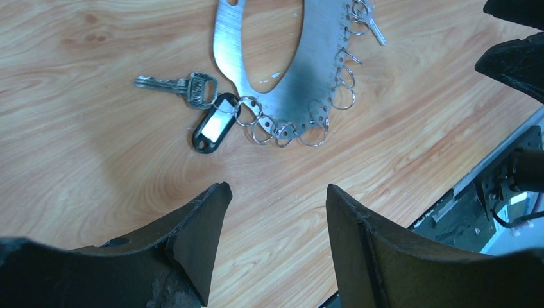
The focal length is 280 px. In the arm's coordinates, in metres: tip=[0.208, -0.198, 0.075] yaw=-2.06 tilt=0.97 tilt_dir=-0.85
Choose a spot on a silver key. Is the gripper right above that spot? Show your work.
Silver key: at (189, 88)
Going straight down, the gripper lands at: (232, 178)
Gap right in the image ≈ -0.034 m
Gap up in the image ≈ 0.062 m
Image right, in the arm's axes = (cos(yaw), sin(yaw)) = (cos(-2.06), sin(-2.06)) = (-0.470, -0.883)
Image up, in the arm's axes = (-sin(yaw), cos(yaw)) = (0.883, -0.470)
Move = gap right * image right + gap up * image up = -0.034 * (-0.470, -0.883) + 0.062 * (0.883, -0.470) = (0.071, 0.001) m
Goal = tip + move = (0.208, -0.198) + (0.071, 0.001) = (0.279, -0.197) m
Distance to move = sqrt(0.071^2 + 0.001^2) = 0.071 m
Lined up (within 0.02 m)? 0.071 >= 0.02, so no
